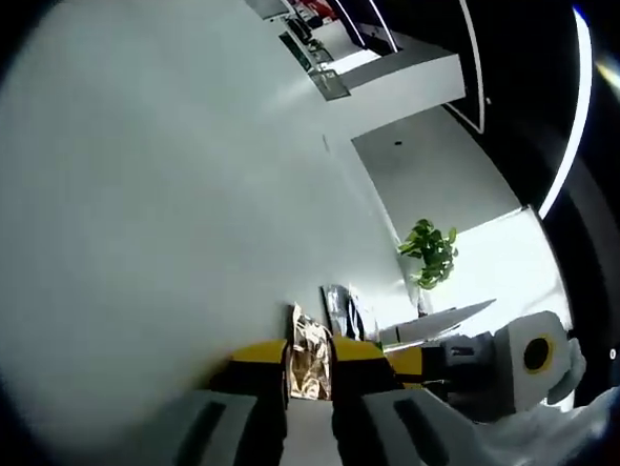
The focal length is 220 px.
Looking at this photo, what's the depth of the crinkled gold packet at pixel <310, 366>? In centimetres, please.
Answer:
11.4 centimetres.
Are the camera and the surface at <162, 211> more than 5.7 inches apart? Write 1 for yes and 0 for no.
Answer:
0
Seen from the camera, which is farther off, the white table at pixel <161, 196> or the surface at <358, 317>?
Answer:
The surface at <358, 317>.
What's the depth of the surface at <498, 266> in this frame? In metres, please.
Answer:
1.891 metres.
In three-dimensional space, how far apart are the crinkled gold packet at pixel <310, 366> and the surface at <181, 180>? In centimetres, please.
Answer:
12.6 centimetres.
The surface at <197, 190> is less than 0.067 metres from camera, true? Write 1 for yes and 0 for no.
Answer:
0
